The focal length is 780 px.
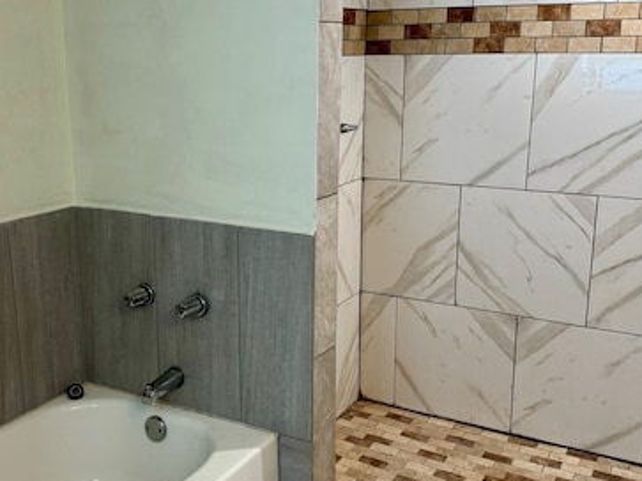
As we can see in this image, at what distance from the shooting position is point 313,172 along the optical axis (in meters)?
2.14

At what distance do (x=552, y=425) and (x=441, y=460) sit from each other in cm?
47

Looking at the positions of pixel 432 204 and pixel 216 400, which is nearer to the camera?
pixel 216 400

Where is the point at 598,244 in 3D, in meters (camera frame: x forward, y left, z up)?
(2.73, -0.95, -0.02)

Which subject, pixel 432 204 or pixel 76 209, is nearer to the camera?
pixel 76 209

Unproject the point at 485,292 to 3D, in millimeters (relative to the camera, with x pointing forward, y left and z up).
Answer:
(2940, -611, -195)

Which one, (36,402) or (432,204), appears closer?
(36,402)

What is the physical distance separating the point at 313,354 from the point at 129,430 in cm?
71

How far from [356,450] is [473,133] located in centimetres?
122

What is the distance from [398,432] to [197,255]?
116 cm

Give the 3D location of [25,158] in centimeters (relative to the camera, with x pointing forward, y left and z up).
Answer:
(232, 90, 25)

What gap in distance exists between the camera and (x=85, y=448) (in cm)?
250

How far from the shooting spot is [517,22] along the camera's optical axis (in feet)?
8.87

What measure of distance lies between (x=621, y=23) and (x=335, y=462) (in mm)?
1692

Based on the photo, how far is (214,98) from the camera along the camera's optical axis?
2223 mm

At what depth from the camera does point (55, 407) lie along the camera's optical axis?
2.45 meters

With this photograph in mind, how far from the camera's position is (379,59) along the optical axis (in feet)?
9.69

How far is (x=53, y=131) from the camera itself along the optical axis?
242cm

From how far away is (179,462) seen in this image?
2408 mm

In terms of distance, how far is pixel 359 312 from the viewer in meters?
3.20

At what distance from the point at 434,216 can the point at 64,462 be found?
1.57 m
